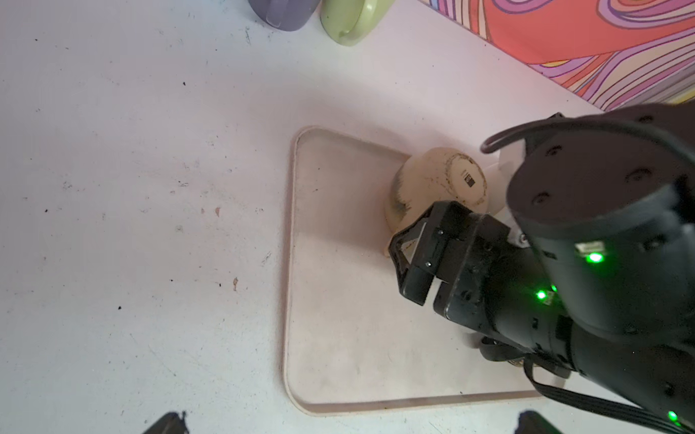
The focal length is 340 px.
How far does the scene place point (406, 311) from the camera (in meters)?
0.361

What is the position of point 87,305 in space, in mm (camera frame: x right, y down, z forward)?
(-187, 60, 243)

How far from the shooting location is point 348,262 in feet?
1.142

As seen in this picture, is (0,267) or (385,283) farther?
(385,283)

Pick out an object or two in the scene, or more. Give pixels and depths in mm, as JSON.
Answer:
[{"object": "upside-down beige mug", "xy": [437, 189], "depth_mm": 326}]

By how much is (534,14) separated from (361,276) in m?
0.584

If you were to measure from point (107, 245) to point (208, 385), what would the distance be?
128mm

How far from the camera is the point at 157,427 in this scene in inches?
3.19

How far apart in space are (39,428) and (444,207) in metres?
0.291

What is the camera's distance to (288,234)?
33.1cm

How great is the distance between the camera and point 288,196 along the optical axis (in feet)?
1.133

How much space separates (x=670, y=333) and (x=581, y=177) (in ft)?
0.186

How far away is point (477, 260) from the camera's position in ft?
0.680

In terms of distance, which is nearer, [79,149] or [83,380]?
[83,380]

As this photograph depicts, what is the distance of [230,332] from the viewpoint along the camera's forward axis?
27.9 centimetres

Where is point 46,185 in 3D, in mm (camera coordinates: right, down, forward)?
(-225, -21, 257)

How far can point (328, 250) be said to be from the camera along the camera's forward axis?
1.126ft

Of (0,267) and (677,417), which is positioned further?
(0,267)
